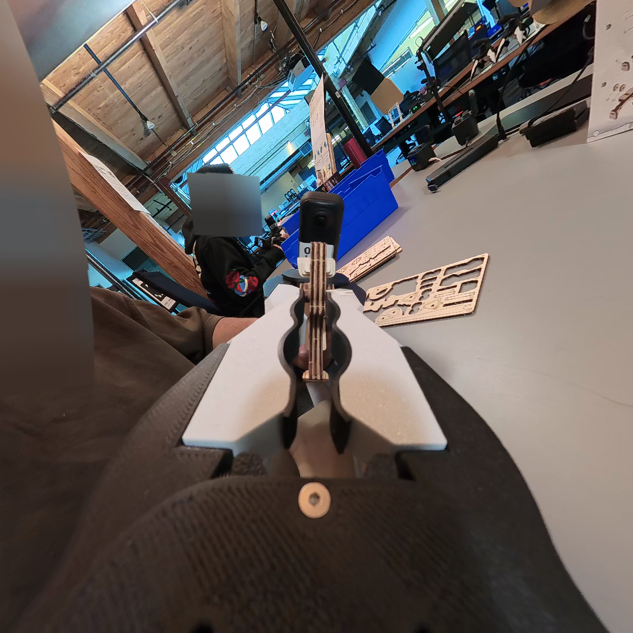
1. From where this photo was taken, how far away is the spot at [343, 251]? Use a full sentence.
The camera is separated from the spot at [343, 251] by 65 centimetres.
2. Which is further into the scene, the spot at [185, 295] or the spot at [597, 94]? Use a full sentence.
Between the spot at [185, 295] and the spot at [597, 94], the one lying at greater depth is the spot at [185, 295].
3. I need the actual distance from the spot at [343, 251] to the spot at [193, 130], not the on-screen one. Use a full sentence.
Measured in 3D, the distance from the spot at [343, 251] to the spot at [193, 130] is 594 centimetres.
4. What's the range from the camera to the spot at [473, 385]? Use a full sentence.
The range from the camera to the spot at [473, 385] is 19 centimetres.
5. At what distance from the camera does the spot at [278, 50] appear? Use a full sentence.
Looking through the camera, the spot at [278, 50] is about 479 centimetres away.
